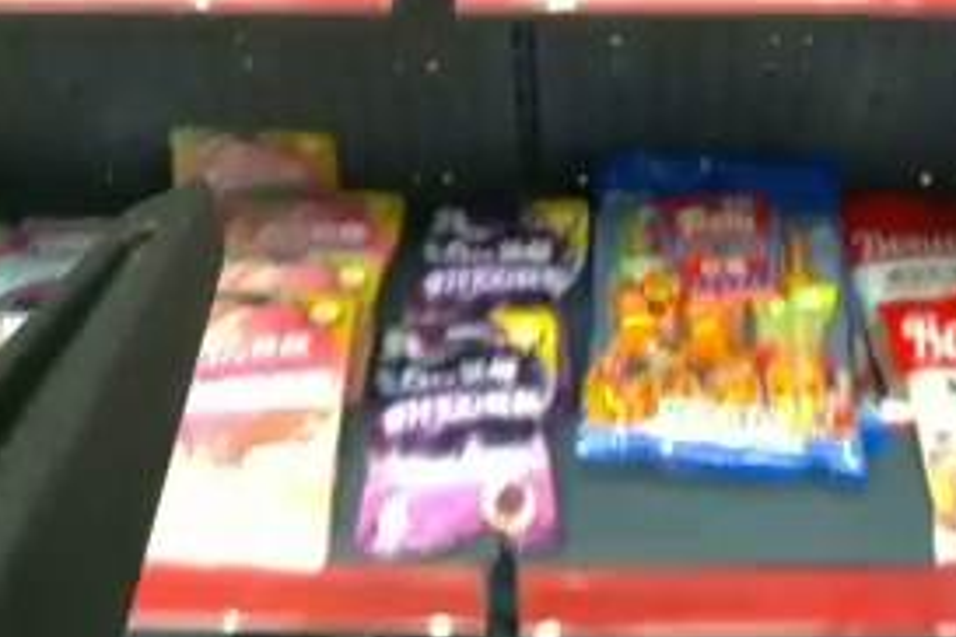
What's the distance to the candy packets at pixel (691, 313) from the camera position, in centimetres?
Approximately 68.6 cm.
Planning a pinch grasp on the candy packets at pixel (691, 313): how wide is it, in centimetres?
I'd put it at 15.7 cm.
